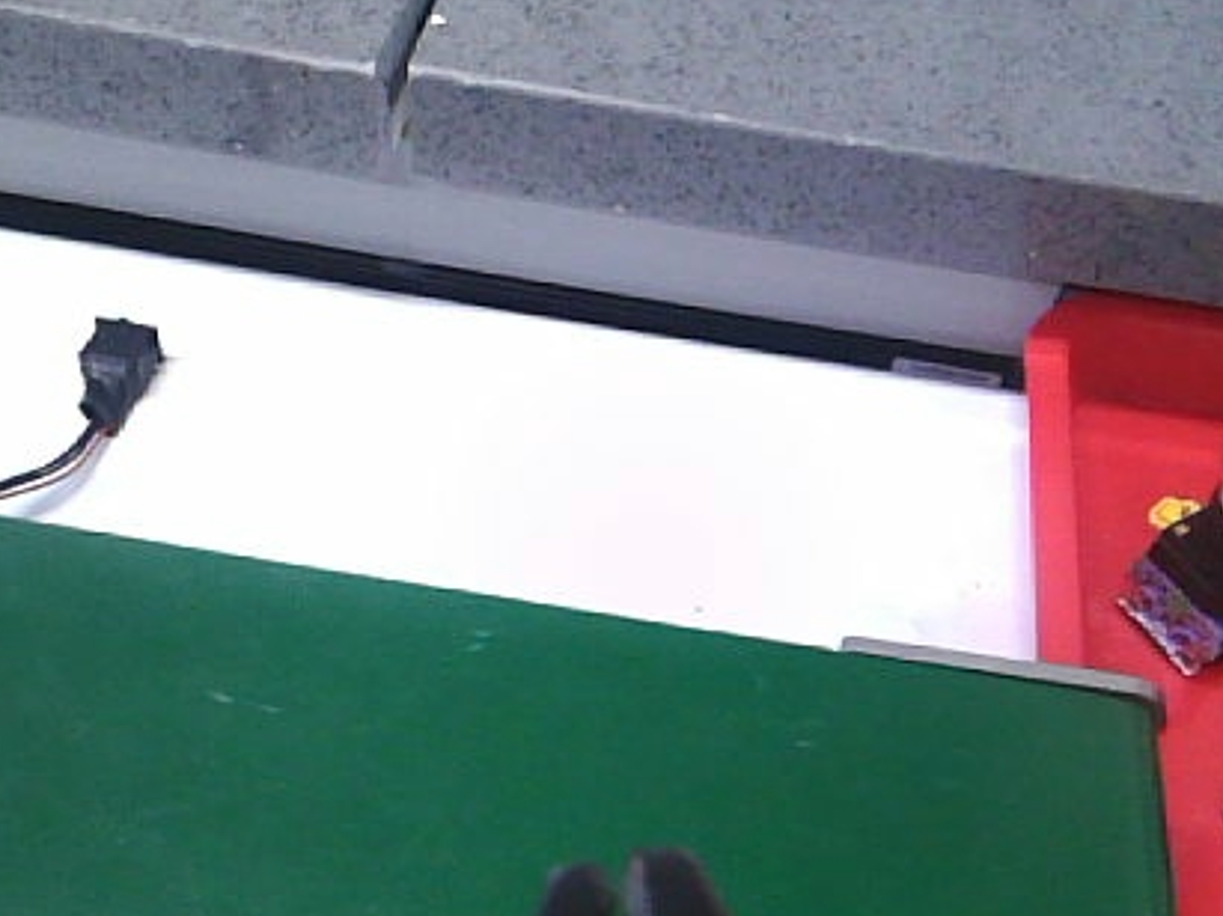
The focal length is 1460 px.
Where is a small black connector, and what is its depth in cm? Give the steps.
Location: (120, 358)
Endpoints: (89, 419), (136, 326)
Span in pixels = √((136 - 89)² + (419 - 326)²) = 104 px
Actual span ≈ 3.5 cm
Distance = focal length · actual span / span in pixels = 1460 · 3.5 / 104 = 49.1 cm
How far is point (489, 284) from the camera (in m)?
0.521
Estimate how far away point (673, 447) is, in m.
0.487
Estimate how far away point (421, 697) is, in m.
0.337
